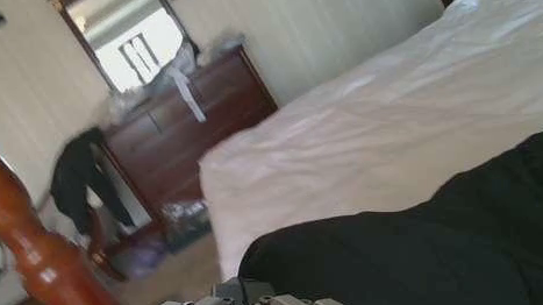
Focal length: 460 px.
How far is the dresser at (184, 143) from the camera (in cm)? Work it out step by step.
True span: about 115.8 cm
Opposite edges: (126, 183), (267, 89)
Apparent span = sqrt((267 - 126)^2 + (183 - 89)^2) = 169 px
Distance = focal length * true span / apparent span = 460 * 115.8 / 169 = 315.2 cm
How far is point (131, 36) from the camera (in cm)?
337.8
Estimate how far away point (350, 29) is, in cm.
354.0
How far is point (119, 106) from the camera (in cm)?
310.1
